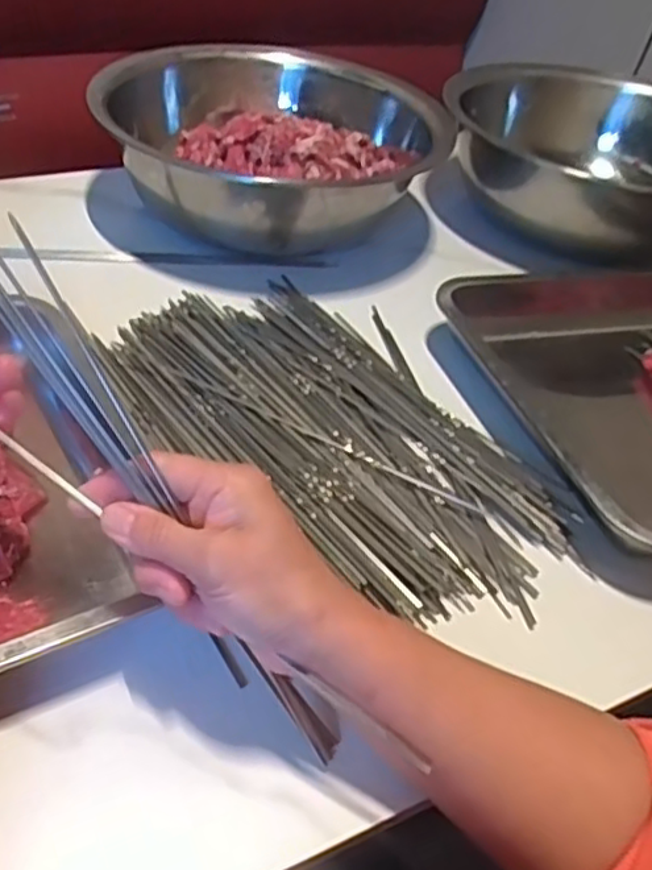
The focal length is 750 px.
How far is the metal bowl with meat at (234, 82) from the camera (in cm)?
77.5
